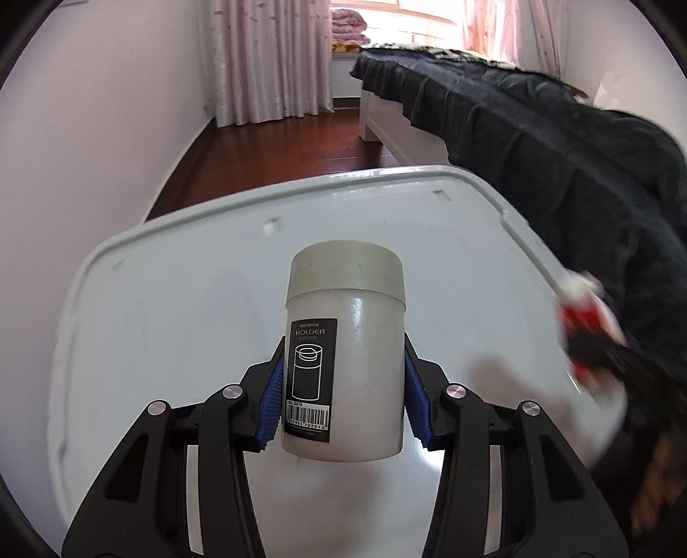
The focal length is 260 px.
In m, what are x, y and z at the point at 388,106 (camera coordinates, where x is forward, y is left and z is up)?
(0.885, -0.170, 0.692)

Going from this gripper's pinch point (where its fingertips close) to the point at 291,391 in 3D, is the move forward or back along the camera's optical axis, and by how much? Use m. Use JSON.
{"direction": "back", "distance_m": 0.046}

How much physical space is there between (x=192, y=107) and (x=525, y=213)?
66.81 inches

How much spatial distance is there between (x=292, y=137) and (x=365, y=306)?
5.208 ft

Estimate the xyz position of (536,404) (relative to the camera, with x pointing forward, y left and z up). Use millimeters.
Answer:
(63, -63, -42)

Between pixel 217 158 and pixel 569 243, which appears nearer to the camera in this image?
pixel 569 243

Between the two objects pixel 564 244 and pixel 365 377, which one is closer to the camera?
pixel 365 377

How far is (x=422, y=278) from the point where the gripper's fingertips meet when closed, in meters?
0.15

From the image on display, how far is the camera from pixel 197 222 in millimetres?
300

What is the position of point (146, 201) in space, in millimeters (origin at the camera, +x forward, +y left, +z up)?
(770, 764, 297)

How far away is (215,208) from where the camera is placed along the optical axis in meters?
0.31

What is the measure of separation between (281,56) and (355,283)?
1.88 m

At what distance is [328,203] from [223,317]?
0.19 m

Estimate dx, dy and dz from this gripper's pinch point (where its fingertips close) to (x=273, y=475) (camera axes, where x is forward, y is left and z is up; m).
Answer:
(0.010, 0.050, -0.101)

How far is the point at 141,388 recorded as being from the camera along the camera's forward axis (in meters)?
0.17

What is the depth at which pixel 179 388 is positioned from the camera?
174mm

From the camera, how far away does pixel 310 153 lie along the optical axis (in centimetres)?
125.1

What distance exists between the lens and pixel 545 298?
0.772ft

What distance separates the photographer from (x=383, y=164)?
1.18 meters

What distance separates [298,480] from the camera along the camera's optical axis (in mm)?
139

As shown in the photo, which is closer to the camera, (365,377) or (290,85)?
(365,377)

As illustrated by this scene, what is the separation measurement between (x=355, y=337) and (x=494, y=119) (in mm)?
487

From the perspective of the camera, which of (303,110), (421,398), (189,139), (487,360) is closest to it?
(421,398)

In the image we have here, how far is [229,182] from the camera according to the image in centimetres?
108.0

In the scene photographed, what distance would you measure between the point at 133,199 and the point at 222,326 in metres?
0.85

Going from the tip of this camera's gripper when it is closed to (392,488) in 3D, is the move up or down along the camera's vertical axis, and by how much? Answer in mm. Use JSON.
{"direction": "down", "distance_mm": 108}

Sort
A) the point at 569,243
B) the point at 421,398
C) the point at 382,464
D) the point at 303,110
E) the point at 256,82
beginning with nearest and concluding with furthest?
1. the point at 421,398
2. the point at 382,464
3. the point at 569,243
4. the point at 256,82
5. the point at 303,110
